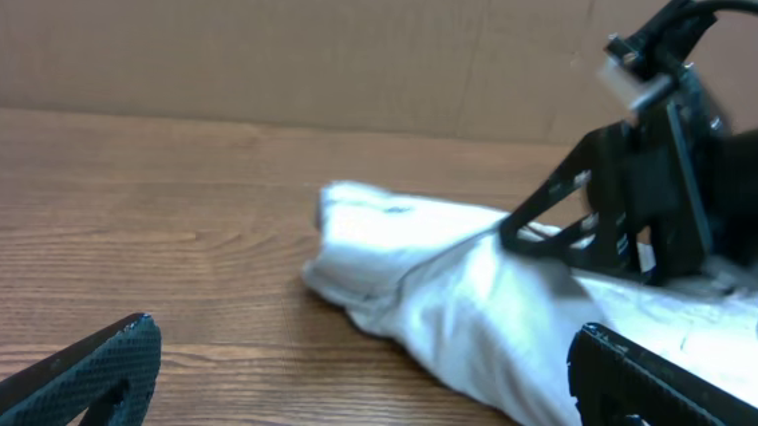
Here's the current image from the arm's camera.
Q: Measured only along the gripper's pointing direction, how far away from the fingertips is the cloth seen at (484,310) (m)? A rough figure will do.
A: 0.12 m.
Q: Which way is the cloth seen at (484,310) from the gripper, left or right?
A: Right.
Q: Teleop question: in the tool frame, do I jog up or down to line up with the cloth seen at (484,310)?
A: Down.
